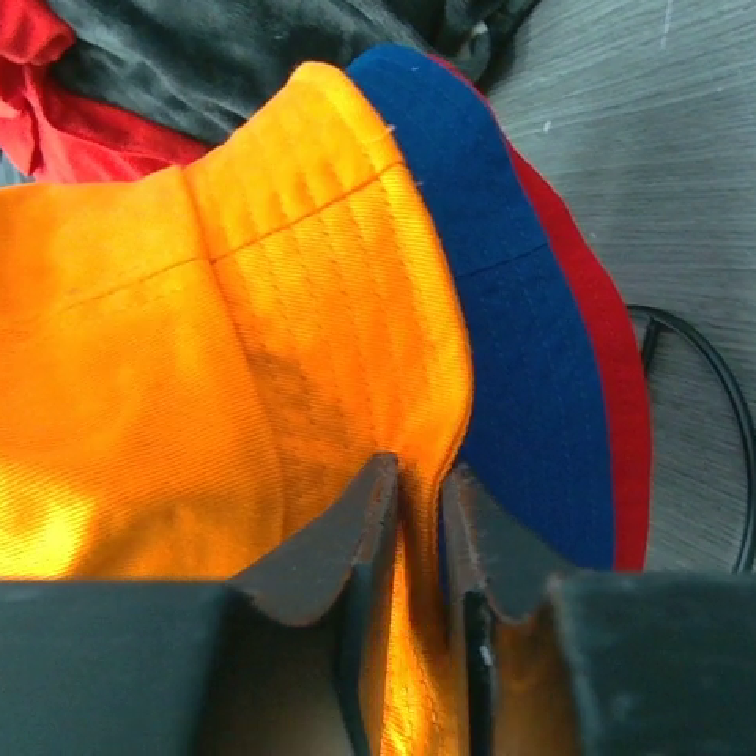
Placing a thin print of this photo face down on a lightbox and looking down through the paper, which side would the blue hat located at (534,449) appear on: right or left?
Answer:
left
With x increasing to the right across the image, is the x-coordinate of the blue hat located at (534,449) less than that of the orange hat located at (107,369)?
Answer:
no
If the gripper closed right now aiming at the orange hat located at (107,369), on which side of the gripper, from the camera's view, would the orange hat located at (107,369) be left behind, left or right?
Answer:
left
